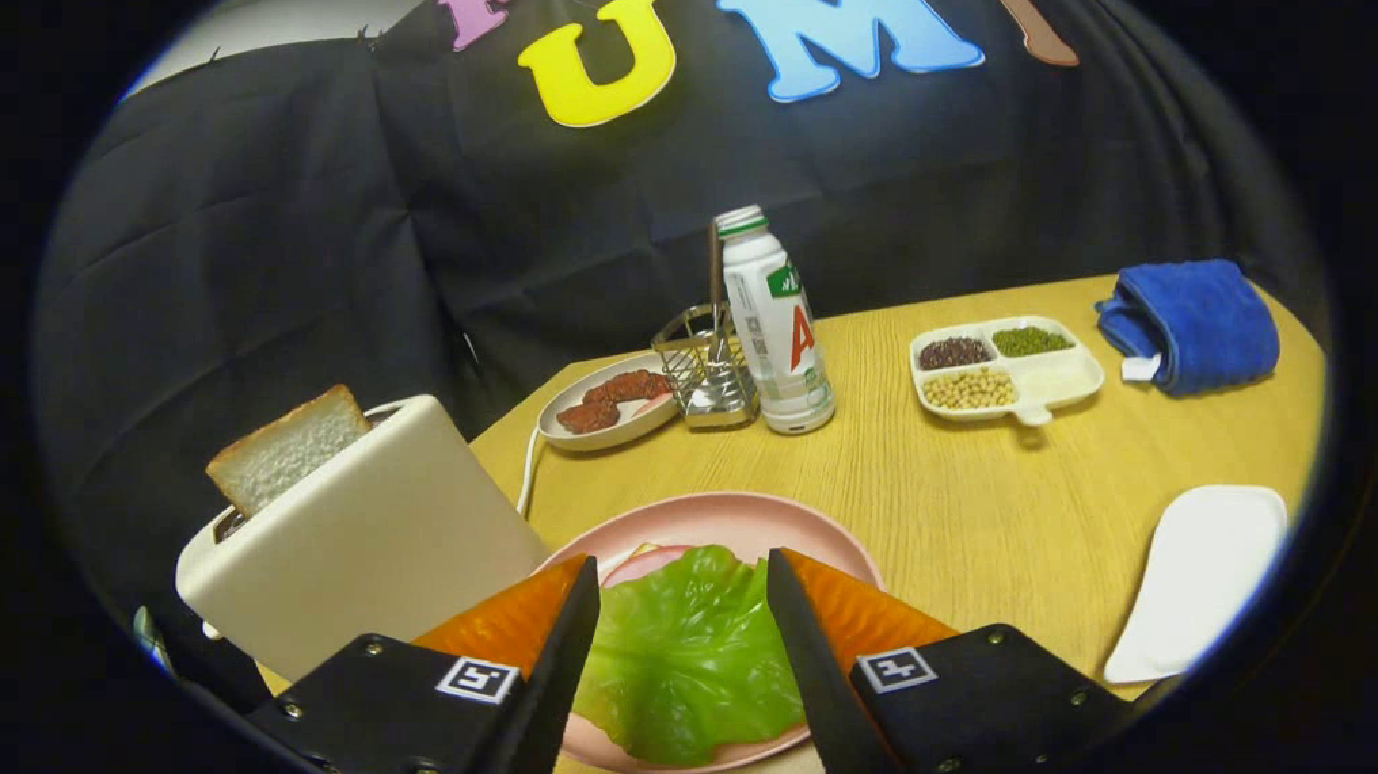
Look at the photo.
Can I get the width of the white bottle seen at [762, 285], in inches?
2.2 in.
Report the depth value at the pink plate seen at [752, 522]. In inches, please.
9.7 in.
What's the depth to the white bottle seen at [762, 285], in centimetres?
30.1 cm.
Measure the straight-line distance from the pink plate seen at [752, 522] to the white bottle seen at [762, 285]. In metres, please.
0.181 m.
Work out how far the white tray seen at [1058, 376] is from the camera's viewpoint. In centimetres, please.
24.7 cm.
